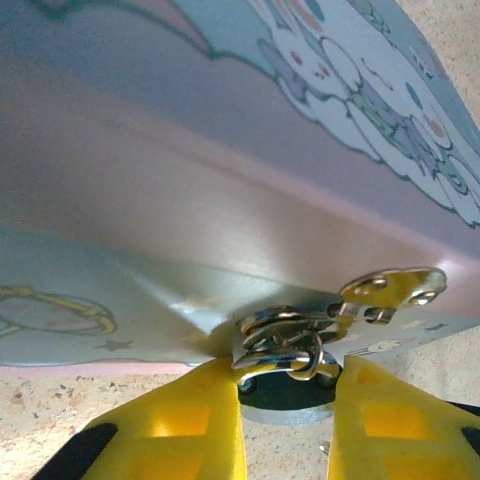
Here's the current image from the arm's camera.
- Printing this photo line by line beginning at the top, would the padlock at pixel (x=282, y=403) start printing later than the gold hasp at pixel (x=394, y=289)?
[a] no [b] yes
- b
- Is the x-value of the gold hasp at pixel (x=394, y=289) larger than that of the padlock at pixel (x=282, y=403) in the image?
[a] no [b] yes
- b
- Which direction, left or right, is a sideways-moving arm going if it passes over the gold hasp at pixel (x=394, y=289) before the padlock at pixel (x=282, y=403)?
[a] left [b] right
- a
